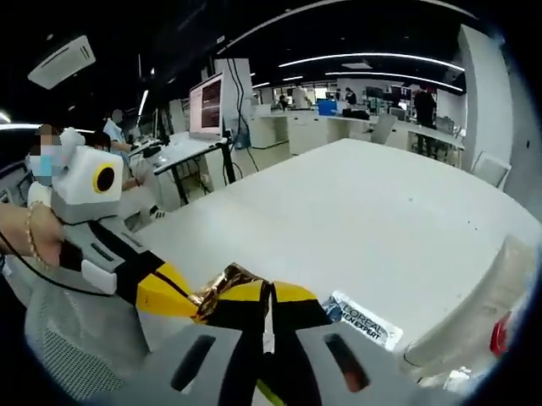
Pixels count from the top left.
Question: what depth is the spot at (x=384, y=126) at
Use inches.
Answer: Somewhere near 61.5 in.

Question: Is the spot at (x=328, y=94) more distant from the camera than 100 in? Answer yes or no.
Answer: yes

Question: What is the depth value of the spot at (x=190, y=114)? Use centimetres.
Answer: I'd say 70.2 cm.

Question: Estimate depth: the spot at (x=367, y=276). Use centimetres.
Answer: Approximately 22.5 cm.

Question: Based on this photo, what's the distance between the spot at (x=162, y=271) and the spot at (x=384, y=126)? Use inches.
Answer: approx 86.3 in

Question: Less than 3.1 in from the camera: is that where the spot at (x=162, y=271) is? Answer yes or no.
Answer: no

